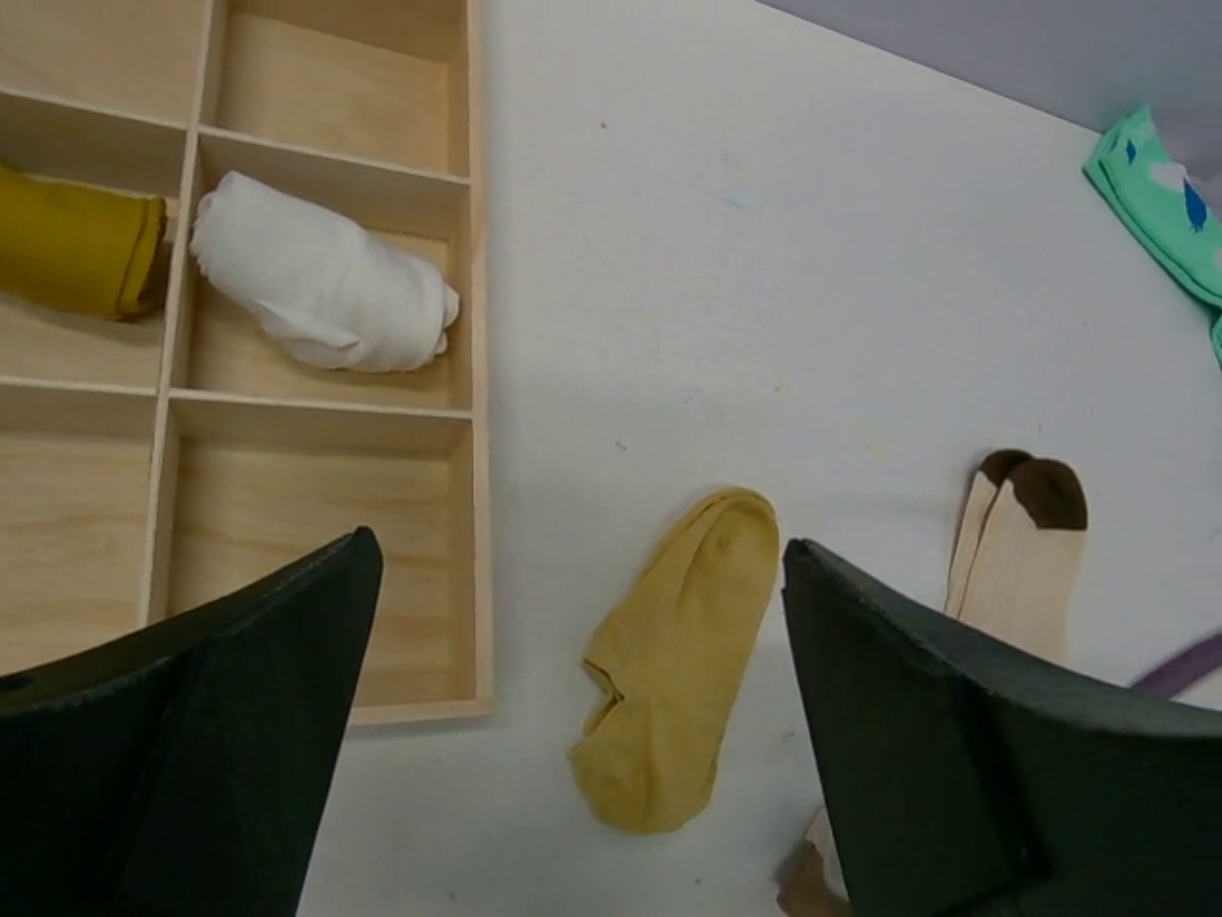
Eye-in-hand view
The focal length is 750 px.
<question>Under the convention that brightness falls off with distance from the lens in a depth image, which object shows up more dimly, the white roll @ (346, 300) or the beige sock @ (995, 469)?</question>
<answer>the beige sock</answer>
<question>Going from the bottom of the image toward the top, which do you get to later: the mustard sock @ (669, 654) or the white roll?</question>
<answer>the white roll</answer>
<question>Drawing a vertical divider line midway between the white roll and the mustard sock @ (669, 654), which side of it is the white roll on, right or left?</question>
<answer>left</answer>
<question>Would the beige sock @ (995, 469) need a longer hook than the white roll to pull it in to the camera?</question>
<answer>yes</answer>
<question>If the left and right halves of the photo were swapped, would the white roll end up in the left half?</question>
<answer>no</answer>
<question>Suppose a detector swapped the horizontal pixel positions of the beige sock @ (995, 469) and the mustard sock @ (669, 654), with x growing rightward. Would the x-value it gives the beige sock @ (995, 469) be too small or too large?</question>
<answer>too small</answer>
